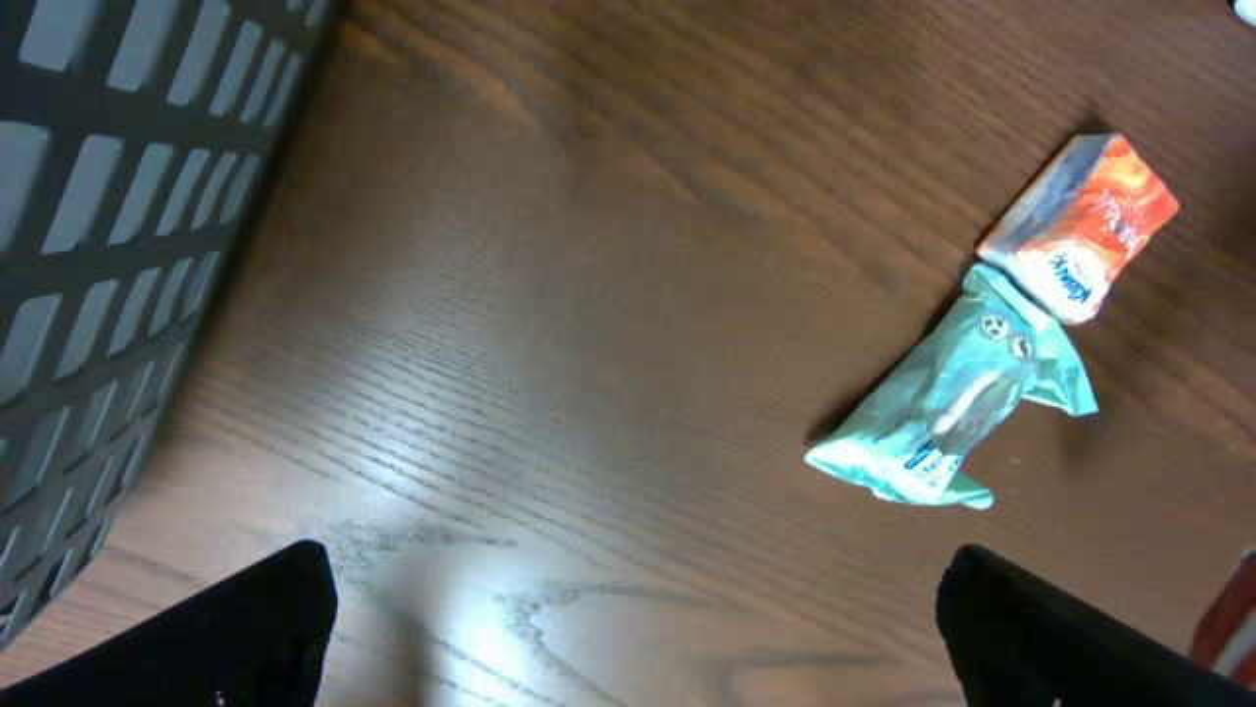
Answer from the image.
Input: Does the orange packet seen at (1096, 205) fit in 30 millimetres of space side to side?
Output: no
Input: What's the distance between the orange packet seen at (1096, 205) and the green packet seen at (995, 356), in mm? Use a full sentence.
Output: The real-world distance between the orange packet seen at (1096, 205) and the green packet seen at (995, 356) is approximately 80 millimetres.
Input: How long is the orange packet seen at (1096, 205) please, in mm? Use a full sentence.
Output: The estimated length of the orange packet seen at (1096, 205) is 74 millimetres.
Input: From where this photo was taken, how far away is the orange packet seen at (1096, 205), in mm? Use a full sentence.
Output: The camera is separated from the orange packet seen at (1096, 205) by 279 millimetres.
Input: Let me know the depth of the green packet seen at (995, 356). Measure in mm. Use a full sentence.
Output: The green packet seen at (995, 356) sits 282 millimetres from the camera.
